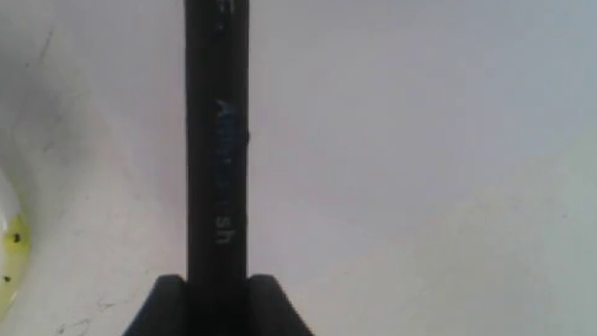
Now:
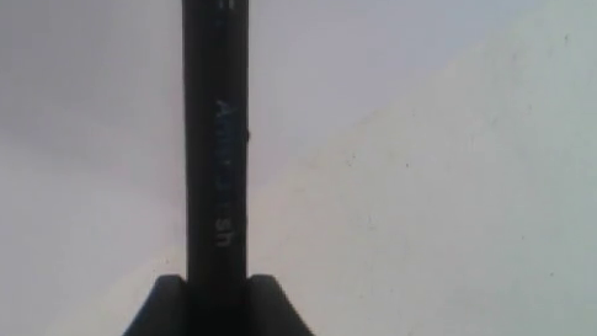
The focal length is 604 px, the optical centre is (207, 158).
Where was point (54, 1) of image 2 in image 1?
[298, 33]
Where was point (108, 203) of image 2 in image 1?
[306, 211]
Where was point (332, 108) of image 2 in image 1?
[504, 154]
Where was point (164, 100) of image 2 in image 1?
[367, 126]
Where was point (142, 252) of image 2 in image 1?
[325, 260]
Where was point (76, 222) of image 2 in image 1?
[278, 223]
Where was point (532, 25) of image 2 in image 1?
out of view
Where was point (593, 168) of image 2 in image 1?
out of view
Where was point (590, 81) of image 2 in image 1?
out of view
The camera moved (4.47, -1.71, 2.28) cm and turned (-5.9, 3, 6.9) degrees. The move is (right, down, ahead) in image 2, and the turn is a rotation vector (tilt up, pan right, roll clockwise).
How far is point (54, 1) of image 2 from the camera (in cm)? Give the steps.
Same point in image 1: (298, 33)
Lens distortion: small
Without the rotation = (298, 33) rotated by (5.9, -3, -6.9) degrees = (248, -41)
Parallax in x = 248 - 54 = 194 px
Pixels from centre = 248 - 207 = 41 px
Depth = (focal length × move right - pixels from centre × move ahead) / parallax = (604 × 4.47 - 41 × 2.28) / 194 = (2699.88 - 93.48) / 194 = 2606.4 / 194 = 13.4 cm
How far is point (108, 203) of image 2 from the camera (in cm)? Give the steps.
Same point in image 1: (306, 211)
Lens distortion: small
Without the rotation = (306, 211) rotated by (5.9, -3, -6.9) degrees = (275, 138)
Parallax in x = 275 - 108 = 167 px
Pixels from centre = 275 - 207 = 68 px
Depth = (focal length × move right - pixels from centre × move ahead) / parallax = (604 × 4.47 - 68 × 2.28) / 167 = (2699.88 - 155.04) / 167 = 2544.84 / 167 = 15.2 cm
